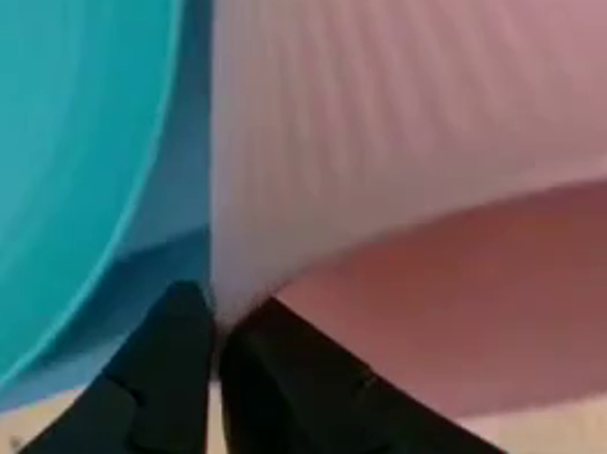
Operator: Which has more distance from the camera: the surface at (19,63) or the surface at (393,303)?
Robot: the surface at (19,63)
Operator: Which sits in front relative to the camera, the surface at (550,114) or the surface at (42,77)?
Robot: the surface at (550,114)
Operator: What distance is the surface at (568,392) from the camera at? [mm]
Robot: 129 mm
Operator: Along the viewing direction, how far away is the surface at (578,376)? [mm]
Robot: 130 mm
Operator: From this vantage point, how far off is the surface at (527,381)? [mm]
Robot: 131 mm
Operator: Please determine how far apart the surface at (527,381) and the surface at (19,63) are. [mm]
Robot: 126 mm
Operator: Taking depth into account, what's the distance between the surface at (393,303) and the surface at (550,114)? [mm]
Robot: 58 mm
